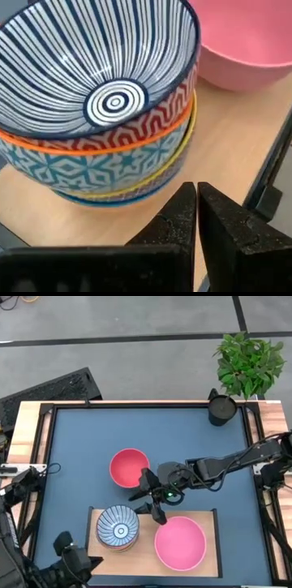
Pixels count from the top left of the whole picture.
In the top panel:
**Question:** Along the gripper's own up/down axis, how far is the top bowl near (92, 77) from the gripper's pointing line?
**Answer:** 3.8 centimetres up in the tool frame.

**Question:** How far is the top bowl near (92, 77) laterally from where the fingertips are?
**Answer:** Close to 7.2 centimetres to the left.

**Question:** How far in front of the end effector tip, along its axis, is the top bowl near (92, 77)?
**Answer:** Roughly 11.3 centimetres ahead of the tips.

